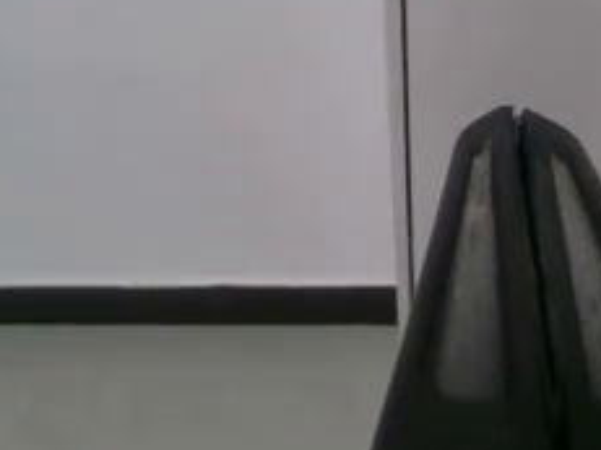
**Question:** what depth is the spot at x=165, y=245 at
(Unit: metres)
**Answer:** About 1.078 m.

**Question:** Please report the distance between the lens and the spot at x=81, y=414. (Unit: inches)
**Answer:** Maybe 43.6 in.

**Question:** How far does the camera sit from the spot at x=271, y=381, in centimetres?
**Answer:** Roughly 110.2 cm.

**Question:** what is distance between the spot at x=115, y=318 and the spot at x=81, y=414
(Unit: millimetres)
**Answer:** ~130 mm

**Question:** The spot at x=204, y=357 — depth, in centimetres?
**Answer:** Around 113.5 cm.

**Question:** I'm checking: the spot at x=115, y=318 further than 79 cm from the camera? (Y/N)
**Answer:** Y

